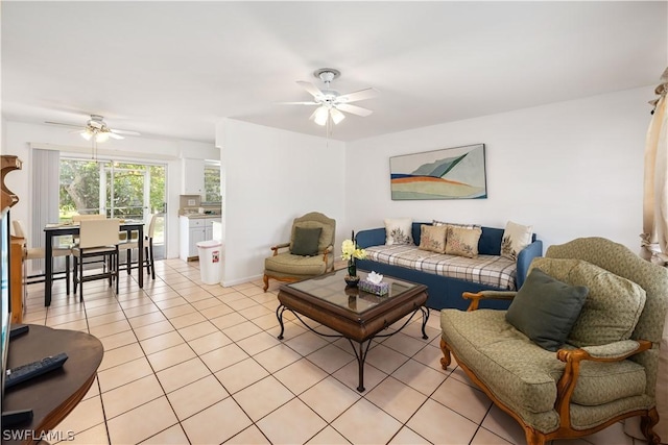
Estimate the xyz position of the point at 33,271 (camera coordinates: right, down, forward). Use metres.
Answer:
(-4.54, 0.74, 4.34)

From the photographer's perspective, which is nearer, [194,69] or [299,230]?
[194,69]

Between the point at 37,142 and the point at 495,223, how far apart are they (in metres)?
6.73

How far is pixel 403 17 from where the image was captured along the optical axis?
1.79m

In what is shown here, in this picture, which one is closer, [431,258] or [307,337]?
[307,337]

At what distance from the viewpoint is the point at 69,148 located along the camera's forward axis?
4516 mm

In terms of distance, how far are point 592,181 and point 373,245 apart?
8.79ft

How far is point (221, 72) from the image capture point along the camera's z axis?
254 centimetres

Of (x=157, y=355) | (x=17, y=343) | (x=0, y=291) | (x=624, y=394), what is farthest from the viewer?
(x=157, y=355)

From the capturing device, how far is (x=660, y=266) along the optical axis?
167cm

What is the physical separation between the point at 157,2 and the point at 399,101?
7.91 ft

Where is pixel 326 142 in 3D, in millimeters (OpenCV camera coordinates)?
(-146, -1499, 5359)

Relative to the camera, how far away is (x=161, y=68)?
2.47m

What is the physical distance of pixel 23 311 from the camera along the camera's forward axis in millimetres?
3121

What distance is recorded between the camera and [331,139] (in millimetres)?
5375

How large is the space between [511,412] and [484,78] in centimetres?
265

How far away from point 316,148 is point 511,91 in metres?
3.12

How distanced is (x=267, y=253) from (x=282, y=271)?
91 cm

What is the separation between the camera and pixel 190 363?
7.48ft

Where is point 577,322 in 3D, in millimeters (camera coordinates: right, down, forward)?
(1500, 617, 1769)

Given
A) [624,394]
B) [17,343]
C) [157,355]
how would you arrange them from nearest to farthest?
1. [17,343]
2. [624,394]
3. [157,355]

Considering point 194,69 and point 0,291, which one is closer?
point 0,291

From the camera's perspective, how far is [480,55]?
2.24m
